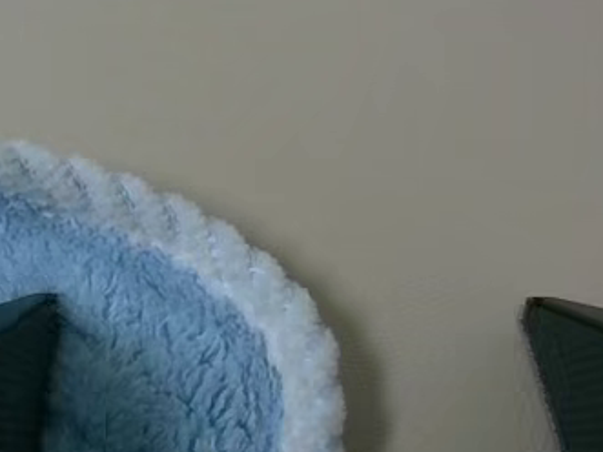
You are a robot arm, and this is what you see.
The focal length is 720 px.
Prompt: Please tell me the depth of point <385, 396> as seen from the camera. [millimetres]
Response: 101 mm

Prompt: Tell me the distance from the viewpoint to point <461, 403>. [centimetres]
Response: 10.1 cm

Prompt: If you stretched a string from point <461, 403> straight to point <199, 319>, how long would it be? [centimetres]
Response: 3.8 cm

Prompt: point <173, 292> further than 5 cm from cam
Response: yes

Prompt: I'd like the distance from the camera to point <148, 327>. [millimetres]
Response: 92 mm

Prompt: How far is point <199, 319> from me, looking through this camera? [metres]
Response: 0.093 m

